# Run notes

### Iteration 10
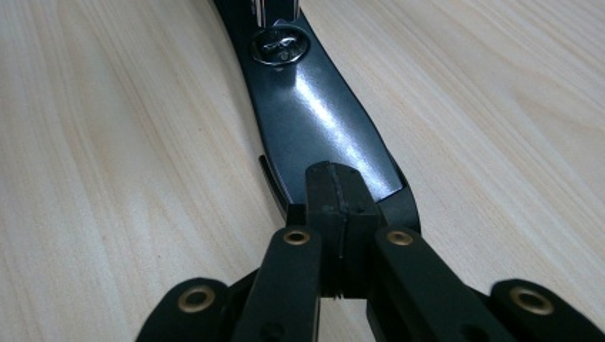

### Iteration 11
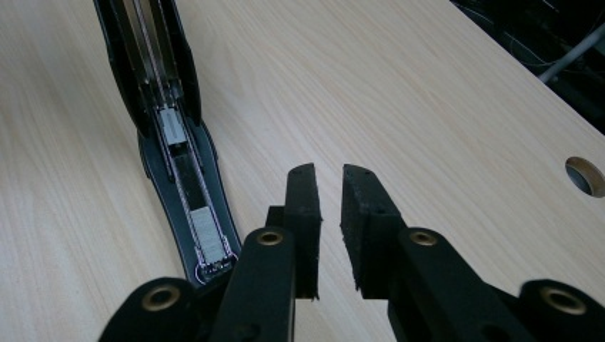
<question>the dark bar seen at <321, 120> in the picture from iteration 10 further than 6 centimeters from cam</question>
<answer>yes</answer>
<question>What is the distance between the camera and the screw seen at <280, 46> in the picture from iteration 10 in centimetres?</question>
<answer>13.9 centimeters</answer>
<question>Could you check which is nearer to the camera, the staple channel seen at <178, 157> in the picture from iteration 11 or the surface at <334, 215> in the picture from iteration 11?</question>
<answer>the staple channel seen at <178, 157> in the picture from iteration 11</answer>
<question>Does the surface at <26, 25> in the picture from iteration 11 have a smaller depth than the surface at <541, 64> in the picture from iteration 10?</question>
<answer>no</answer>
